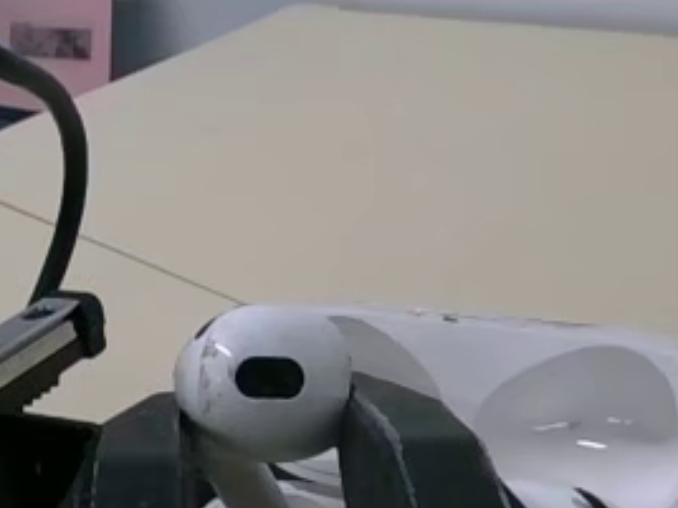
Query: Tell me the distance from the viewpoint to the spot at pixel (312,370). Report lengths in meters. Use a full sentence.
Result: The z-distance from the camera to the spot at pixel (312,370) is 0.093 m.
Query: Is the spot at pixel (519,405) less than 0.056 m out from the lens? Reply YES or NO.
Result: NO
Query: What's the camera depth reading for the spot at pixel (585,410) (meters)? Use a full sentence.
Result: The distance between the lens and the spot at pixel (585,410) is 0.106 m.
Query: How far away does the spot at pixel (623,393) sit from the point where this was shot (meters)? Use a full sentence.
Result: The photo places the spot at pixel (623,393) at a depth of 0.105 m.
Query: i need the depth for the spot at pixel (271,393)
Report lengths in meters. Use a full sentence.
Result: In camera coordinates, the spot at pixel (271,393) has a depth of 0.091 m.
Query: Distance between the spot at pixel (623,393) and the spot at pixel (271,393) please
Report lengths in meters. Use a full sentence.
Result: Measured point to point, the spot at pixel (623,393) and the spot at pixel (271,393) are 0.037 m apart.
